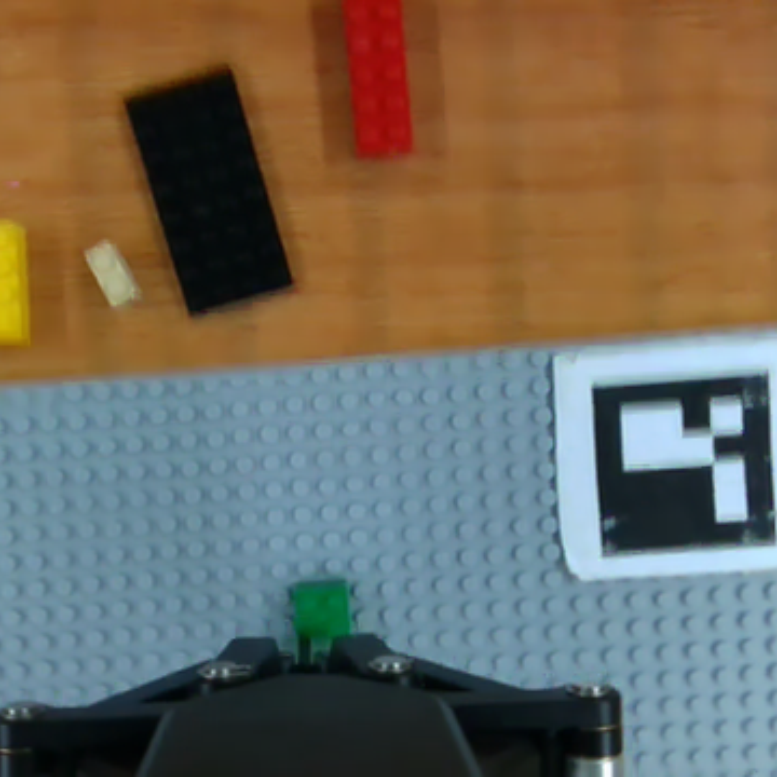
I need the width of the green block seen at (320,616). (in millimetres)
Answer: 17 mm
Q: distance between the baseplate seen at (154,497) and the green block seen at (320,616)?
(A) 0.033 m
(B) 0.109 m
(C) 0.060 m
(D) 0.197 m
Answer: C
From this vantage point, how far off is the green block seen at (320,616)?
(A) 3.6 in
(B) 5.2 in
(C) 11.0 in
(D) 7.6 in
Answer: C
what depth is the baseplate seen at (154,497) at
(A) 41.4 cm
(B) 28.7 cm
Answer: B
